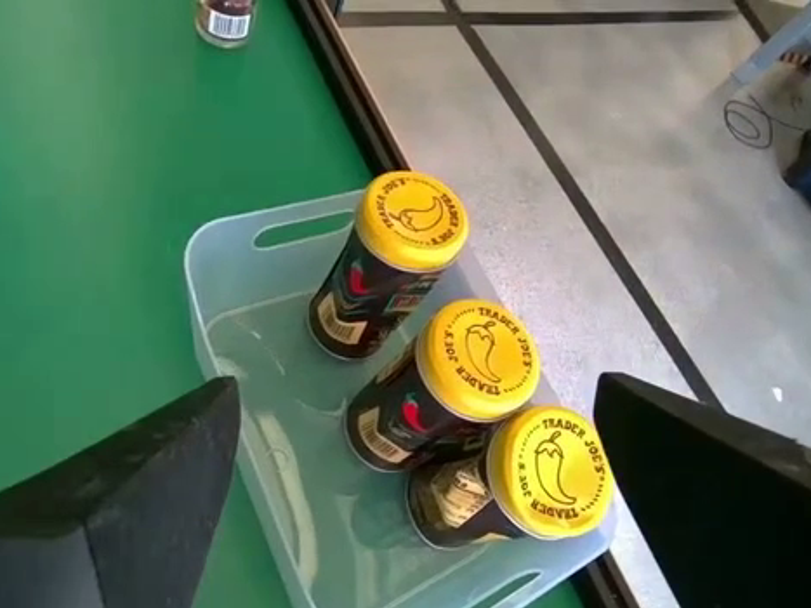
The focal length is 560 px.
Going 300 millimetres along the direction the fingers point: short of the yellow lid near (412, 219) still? Nope
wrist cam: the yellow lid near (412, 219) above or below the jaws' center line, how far Up by 5 millimetres
